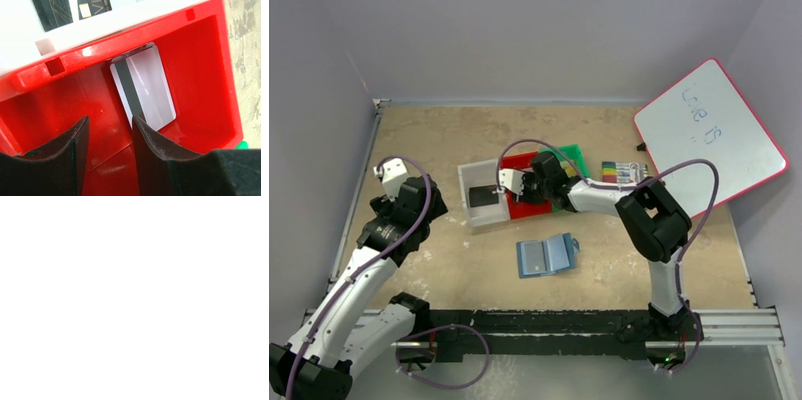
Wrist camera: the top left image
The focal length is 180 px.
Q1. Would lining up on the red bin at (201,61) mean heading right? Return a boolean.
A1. True

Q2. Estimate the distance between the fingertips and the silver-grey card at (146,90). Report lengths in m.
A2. 0.057

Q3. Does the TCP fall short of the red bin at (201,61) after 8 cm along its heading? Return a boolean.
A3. False

